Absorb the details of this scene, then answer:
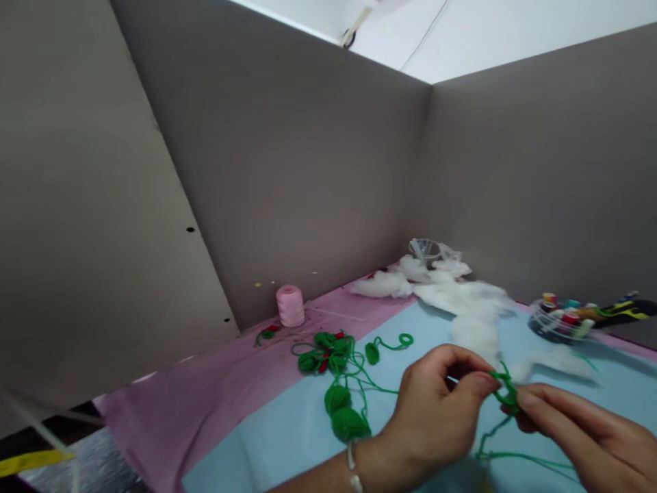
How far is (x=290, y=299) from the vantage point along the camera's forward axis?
41.0 centimetres

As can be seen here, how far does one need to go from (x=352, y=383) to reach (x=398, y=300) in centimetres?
26.5

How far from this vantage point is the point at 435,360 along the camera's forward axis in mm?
193

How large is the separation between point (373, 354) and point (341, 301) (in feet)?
0.571

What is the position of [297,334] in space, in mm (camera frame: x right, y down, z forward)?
(-59, 226, 417)

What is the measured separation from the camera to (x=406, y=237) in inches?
25.73

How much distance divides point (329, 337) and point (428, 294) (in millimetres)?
256

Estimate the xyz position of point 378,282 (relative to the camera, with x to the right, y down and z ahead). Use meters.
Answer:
(0.118, 0.112, 0.503)

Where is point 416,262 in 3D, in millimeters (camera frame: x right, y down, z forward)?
(222, 53, 538)

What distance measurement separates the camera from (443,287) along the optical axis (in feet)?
1.587

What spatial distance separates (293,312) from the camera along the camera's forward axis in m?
0.425

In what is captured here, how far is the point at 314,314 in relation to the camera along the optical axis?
0.476 meters

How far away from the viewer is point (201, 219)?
0.299 meters

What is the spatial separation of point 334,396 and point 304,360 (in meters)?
0.077

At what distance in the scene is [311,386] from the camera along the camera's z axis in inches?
12.89

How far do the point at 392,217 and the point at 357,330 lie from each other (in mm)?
409

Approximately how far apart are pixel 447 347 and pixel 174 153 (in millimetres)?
399

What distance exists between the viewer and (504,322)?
44.8 cm
